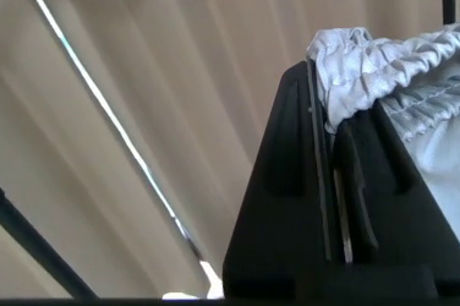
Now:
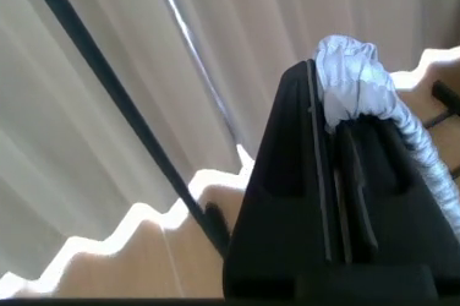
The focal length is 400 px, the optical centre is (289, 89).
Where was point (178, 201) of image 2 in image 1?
out of view
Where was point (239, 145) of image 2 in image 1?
[204, 262]
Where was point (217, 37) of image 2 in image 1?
[176, 169]
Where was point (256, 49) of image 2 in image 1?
[217, 174]
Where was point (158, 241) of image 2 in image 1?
out of view
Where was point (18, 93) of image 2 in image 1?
out of view
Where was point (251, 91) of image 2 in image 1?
[214, 213]
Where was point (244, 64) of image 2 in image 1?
[205, 189]
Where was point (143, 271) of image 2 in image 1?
out of view
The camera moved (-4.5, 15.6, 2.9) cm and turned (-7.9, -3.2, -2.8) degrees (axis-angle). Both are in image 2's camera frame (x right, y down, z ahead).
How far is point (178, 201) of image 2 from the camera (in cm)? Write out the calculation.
Match in image 1: out of view, so can't triangulate
Estimated depth: about 104.8 cm
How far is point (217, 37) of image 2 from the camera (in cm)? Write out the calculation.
Match in image 1: (176, 169)
Lens distortion: small
Without the rotation = (176, 169) rotated by (7.9, 3.2, 2.8) degrees = (199, 107)
Shift in y = 107 - 37 = 70 px
Pixels from centre = 107 - 89 = 18 px
Depth = (focal length * move down - pixels from centre * move ahead) / shift = (400 * 15.6 - 18 * 2.9) / 70 = (6240 - 52.2) / 70 = 6187.8 / 70 = 88.4 cm
